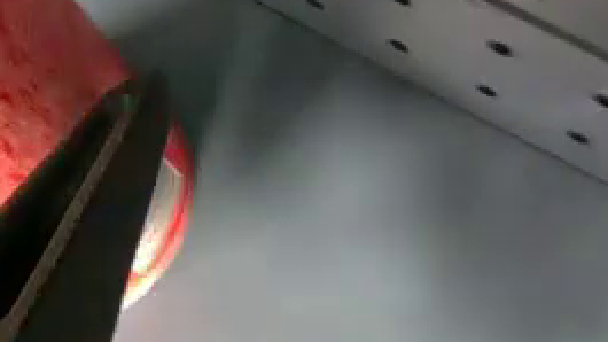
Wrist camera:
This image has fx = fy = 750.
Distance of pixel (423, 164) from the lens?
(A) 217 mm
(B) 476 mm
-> (A)
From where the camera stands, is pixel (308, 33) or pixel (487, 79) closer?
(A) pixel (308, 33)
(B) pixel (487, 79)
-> (B)
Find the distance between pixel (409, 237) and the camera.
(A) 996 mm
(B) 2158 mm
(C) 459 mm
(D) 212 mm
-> (D)
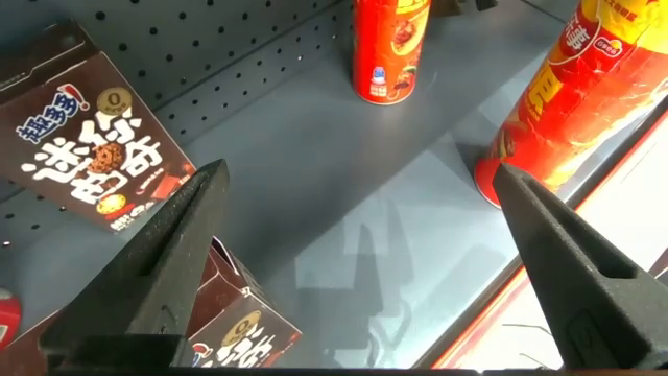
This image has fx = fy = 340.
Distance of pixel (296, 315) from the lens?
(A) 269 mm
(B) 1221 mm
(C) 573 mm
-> (A)
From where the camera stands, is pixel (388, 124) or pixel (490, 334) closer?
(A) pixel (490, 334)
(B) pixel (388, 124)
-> (A)
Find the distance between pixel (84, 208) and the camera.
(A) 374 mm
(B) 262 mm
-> (B)
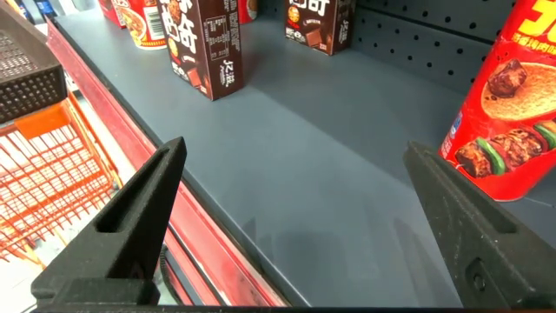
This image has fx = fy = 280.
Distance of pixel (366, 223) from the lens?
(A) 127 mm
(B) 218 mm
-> (B)
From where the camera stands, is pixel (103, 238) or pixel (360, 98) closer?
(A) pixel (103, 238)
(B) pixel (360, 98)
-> (A)
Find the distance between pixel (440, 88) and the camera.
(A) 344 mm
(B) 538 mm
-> (A)
